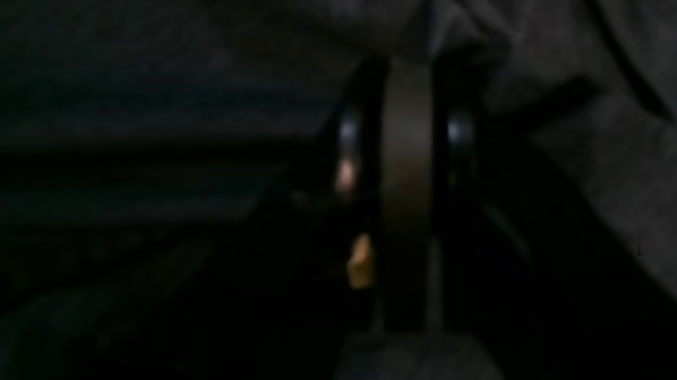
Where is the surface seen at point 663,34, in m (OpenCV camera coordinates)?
(0.070, -0.033, 0.123)

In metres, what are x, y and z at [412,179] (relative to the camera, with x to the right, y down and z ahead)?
(0.012, -0.002, 0.094)

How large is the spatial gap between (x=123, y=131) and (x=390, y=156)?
6.4cm

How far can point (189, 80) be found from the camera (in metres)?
0.132

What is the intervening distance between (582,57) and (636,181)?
0.032 meters

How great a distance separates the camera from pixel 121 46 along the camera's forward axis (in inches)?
5.32

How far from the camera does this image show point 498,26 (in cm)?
12.5

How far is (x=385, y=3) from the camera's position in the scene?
120 millimetres

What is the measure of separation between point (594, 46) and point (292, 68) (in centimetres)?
6.5

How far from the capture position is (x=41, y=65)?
0.452 feet

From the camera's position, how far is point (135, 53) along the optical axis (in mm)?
135

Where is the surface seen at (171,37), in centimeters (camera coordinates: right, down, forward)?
(-3.4, -3.2, 13.3)

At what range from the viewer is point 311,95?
0.417 feet

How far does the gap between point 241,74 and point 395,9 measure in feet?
0.112

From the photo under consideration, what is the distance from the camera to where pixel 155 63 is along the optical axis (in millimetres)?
134

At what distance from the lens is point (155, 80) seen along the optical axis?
13.4cm
